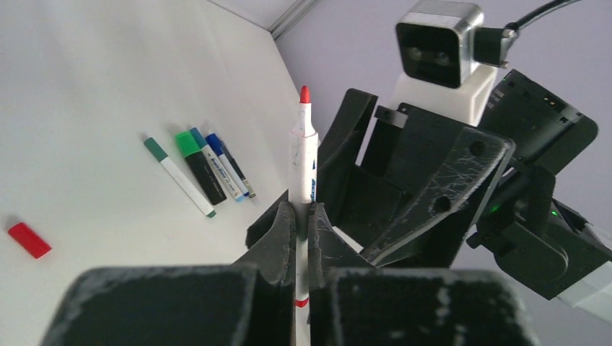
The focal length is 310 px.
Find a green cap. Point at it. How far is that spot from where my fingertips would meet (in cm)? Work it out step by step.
Where the fingertips would meet: pixel (304, 211), depth ≈ 14.9 cm
Green cap: pixel (185, 140), depth ≈ 40.6 cm
Forward = object depth - fingertip depth = 40.6 - 14.9 = 25.7 cm
Right of the fingertips ≈ -15.8 cm
Down from the fingertips ≈ -6.1 cm
Straight-line distance = sqrt(forward^2 + right^2 + down^2) = sqrt(25.7^2 + (-15.8)^2 + (-6.1)^2) = 30.8 cm
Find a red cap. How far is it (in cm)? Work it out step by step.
Pixel: (22, 233)
Opposite edges: (14, 226), (44, 254)
Apparent size = sqrt((44 - 14)^2 + (254 - 226)^2) = 41 px
True size ≈ 3.1 cm
Distance from the camera = focal length * true size / apparent size = 310 * 3.1 / 41 = 23.4 cm
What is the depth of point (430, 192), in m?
0.16
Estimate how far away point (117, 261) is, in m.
0.29
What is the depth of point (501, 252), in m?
0.23
